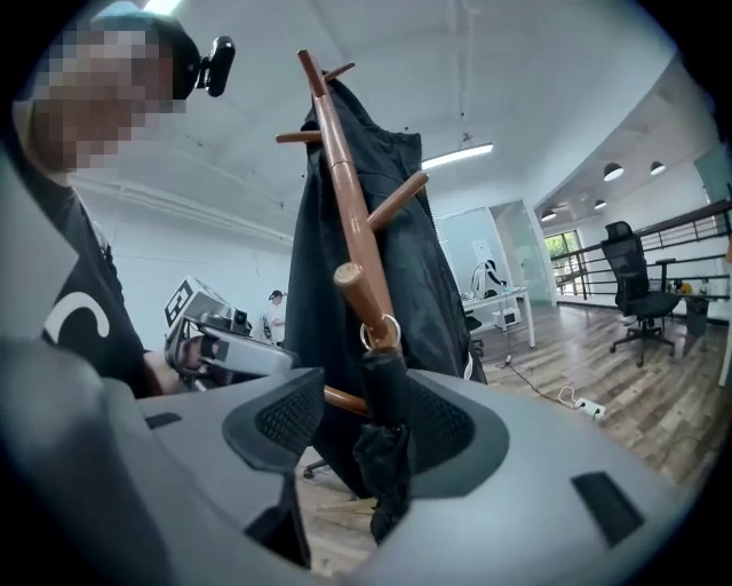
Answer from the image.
**Question:** So how far is the stand at (339,148) from the spot at (504,372)?
**Answer:** I get 218.4 cm.

**Question:** Need to know if the spot at (504,372) is further from the camera than the stand at (339,148).
**Answer:** Yep

**Question:** Calculate the distance from the spot at (344,259) to the spot at (236,185).
**Answer:** 350.1 cm or so.

